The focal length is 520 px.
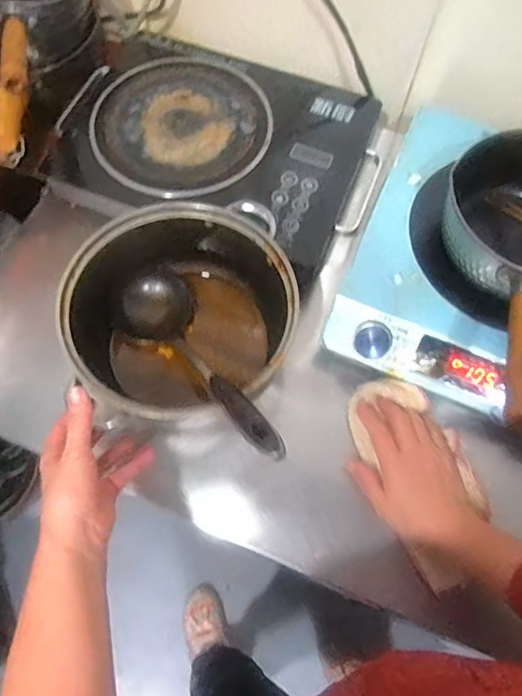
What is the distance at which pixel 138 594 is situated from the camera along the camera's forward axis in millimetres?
1187

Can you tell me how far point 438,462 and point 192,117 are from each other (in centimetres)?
50.3

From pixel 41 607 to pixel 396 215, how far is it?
52.1 cm

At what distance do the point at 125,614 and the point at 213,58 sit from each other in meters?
1.119

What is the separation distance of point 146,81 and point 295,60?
0.213m

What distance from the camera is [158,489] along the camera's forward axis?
54.6 cm

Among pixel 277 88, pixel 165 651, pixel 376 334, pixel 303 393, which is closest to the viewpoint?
pixel 376 334

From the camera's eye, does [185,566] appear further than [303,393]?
Yes

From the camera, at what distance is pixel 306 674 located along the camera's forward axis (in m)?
1.131

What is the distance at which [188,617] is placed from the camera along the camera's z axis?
3.779 ft

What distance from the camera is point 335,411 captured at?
600mm

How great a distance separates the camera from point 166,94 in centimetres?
67.0

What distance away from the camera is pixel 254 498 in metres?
0.558

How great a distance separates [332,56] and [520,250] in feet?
1.198

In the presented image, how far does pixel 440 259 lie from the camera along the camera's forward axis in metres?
0.582

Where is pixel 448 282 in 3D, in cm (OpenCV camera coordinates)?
(21.0, -7.3, 58.3)

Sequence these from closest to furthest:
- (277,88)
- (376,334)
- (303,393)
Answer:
1. (376,334)
2. (303,393)
3. (277,88)

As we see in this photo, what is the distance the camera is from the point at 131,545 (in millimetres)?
1213

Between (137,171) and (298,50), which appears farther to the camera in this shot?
(298,50)

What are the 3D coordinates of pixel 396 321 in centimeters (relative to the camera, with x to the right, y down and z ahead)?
(14.6, -2.8, 56.3)

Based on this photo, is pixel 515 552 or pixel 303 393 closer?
pixel 515 552

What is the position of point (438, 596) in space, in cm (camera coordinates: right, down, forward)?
(17.2, 24.2, 50.8)

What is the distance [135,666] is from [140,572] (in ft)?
0.621
